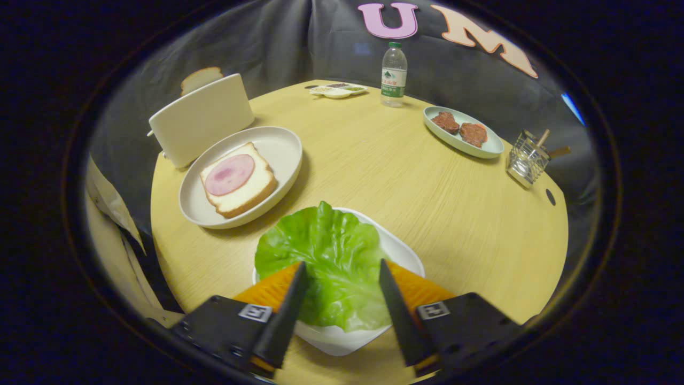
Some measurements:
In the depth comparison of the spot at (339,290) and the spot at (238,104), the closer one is the spot at (339,290).
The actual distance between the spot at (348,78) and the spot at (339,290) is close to 90.5 centimeters.
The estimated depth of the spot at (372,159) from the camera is 26.1 centimeters.
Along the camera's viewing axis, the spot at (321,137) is 29.9 centimeters out.
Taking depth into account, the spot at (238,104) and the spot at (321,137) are 20.7 centimeters apart.
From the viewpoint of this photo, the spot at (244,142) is 26.7 centimeters away.
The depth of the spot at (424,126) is 33.1 centimeters.
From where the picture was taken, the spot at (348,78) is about 64.1 centimeters away.
